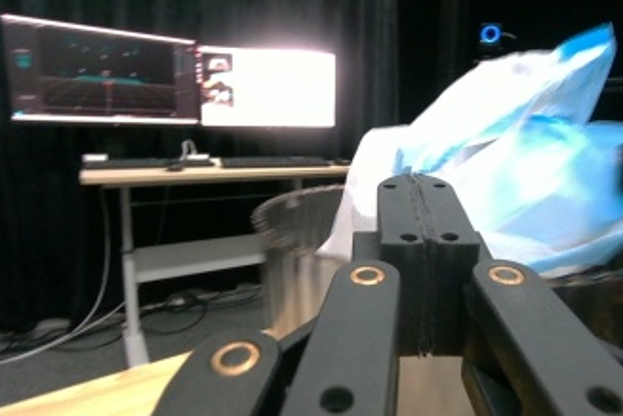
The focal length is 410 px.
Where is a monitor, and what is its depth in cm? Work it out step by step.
Location: (92, 75)
Endpoints: (99, 29), (99, 123)
Apparent size = 123 - 29 = 94 px
Actual size ~ 33.7 cm
Depth = focal length * actual size / apparent size = 410 * 33.7 / 94 = 147.0 cm
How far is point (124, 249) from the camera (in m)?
1.56
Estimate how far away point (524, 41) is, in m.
1.33
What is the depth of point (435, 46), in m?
1.52
